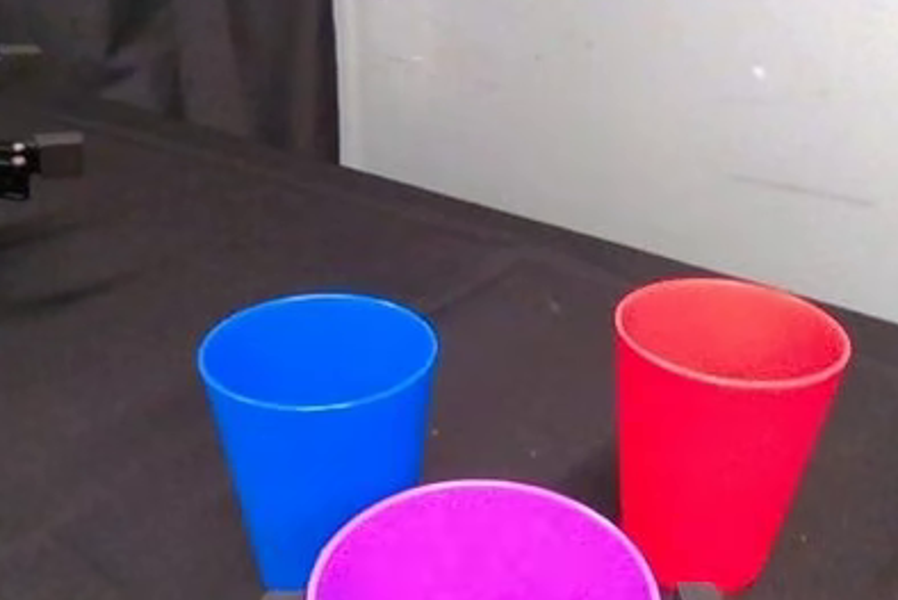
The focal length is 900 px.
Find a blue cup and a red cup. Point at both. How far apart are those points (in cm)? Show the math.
Blue cup: pixel (320, 377), depth ≈ 27.8 cm
Red cup: pixel (705, 336), depth ≈ 28.9 cm
Difference across the image ≈ 12.3 cm
Depth difference = 28.9 - 27.8 = 1.1 cm
Distance = sqrt(difference across the image^2 + depth difference^2) = sqrt(12.3^2 + 1.1^2) = 12.3 cm
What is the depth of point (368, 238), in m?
0.52
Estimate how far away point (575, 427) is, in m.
0.35
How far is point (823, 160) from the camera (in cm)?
70.2
